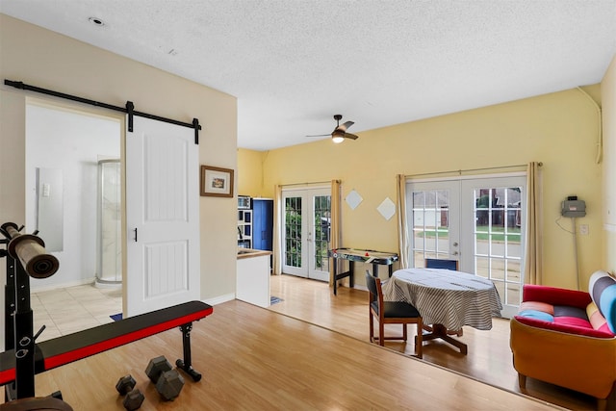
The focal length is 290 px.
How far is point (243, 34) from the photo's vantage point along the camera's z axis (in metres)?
2.43

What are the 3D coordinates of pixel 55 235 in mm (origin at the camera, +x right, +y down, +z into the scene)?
(-4122, 487, 4754)

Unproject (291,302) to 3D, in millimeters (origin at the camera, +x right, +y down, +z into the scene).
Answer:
(-278, 1603, 4805)

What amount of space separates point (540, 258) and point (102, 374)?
4.67 metres

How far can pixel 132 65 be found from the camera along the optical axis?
9.36 feet

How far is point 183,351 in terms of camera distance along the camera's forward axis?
207 centimetres

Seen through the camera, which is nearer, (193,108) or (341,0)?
(341,0)

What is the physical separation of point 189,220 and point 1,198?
1.47m

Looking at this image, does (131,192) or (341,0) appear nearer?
(341,0)

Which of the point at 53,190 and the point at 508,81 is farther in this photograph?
the point at 53,190

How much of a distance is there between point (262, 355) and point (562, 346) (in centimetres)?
229

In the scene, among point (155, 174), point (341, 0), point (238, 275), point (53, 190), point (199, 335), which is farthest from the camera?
point (53, 190)

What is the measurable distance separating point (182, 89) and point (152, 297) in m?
2.27

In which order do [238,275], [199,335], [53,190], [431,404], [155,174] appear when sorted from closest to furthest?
[431,404], [199,335], [155,174], [238,275], [53,190]

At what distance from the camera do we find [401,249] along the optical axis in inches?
193

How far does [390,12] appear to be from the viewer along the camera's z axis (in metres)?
2.15

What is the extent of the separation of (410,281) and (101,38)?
370 cm

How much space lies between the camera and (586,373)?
2172mm

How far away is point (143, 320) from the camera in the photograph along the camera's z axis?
186 cm

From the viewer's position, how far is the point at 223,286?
3.63 m

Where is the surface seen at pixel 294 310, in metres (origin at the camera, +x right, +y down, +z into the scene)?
(-0.21, 1.59, 4.42)

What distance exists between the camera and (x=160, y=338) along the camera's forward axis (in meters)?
2.46

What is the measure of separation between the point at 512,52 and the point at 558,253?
257cm
